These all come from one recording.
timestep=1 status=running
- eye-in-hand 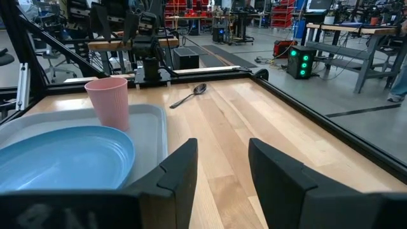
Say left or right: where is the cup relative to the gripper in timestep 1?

Left

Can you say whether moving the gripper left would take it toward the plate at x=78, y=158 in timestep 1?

Yes

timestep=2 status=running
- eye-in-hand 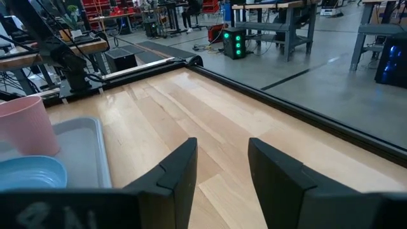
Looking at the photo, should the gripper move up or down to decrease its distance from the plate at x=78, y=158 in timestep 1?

Down

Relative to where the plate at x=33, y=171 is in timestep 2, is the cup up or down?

Up

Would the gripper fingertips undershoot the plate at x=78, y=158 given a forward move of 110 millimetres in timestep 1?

Yes

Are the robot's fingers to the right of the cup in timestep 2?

Yes

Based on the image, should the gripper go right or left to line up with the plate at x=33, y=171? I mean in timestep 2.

Left

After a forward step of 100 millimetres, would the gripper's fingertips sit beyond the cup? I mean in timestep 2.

No

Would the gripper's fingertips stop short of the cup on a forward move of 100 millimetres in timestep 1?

Yes

